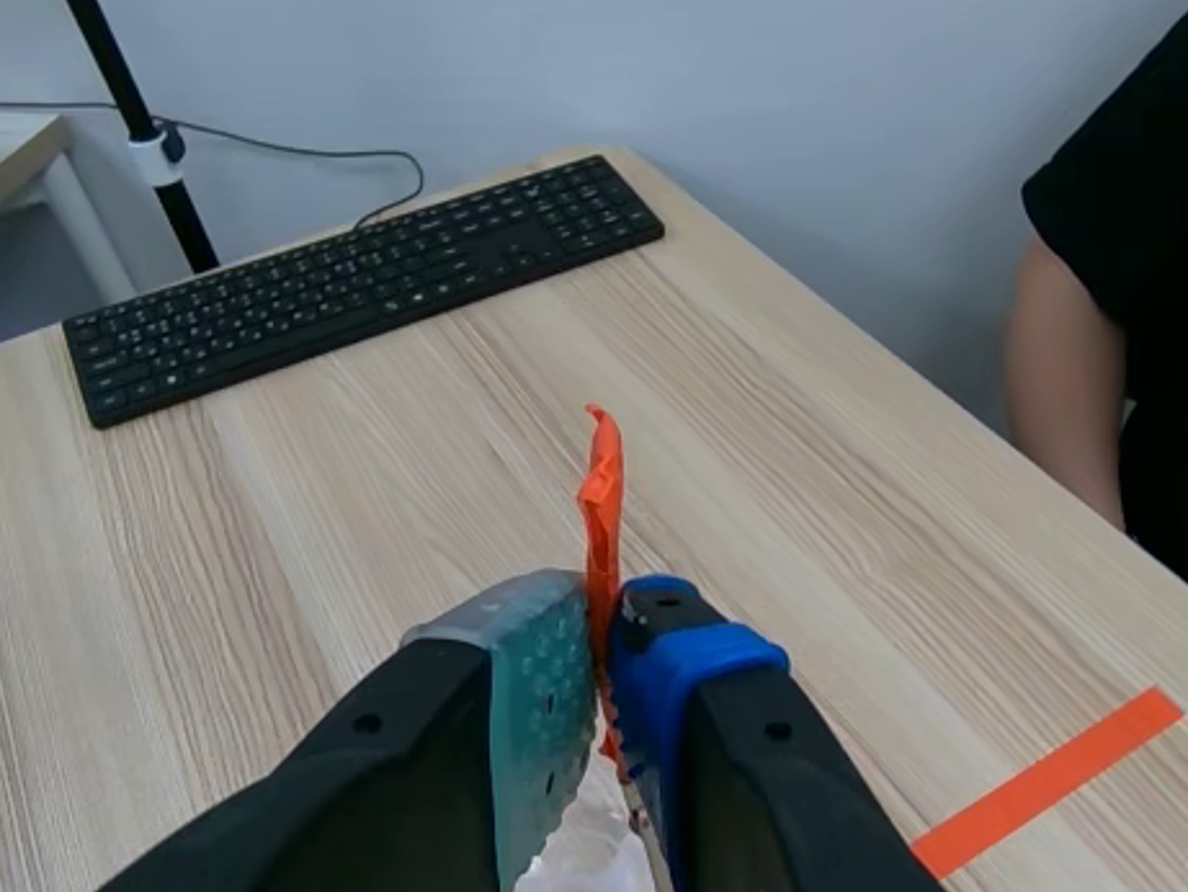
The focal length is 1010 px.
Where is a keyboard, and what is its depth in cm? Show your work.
Pixel: (179, 344)
Endpoints: (78, 376), (633, 191)
Span in pixels = √((633 - 78)² + (376 - 191)²) = 585 px
True span ≈ 41.5 cm
Distance from the camera = focal length · true span / span in pixels = 1010 · 41.5 / 585 = 71.6 cm
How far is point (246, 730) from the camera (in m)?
0.50
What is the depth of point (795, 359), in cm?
66.5
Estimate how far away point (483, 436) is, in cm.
63.0
